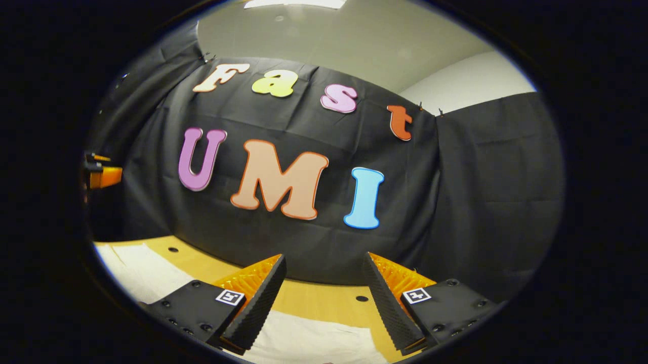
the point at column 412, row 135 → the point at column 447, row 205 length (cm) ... 53
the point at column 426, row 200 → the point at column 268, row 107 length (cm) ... 101
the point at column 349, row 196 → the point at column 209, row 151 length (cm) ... 64
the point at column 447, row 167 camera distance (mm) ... 844
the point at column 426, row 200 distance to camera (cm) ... 82
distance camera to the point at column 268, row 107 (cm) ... 64
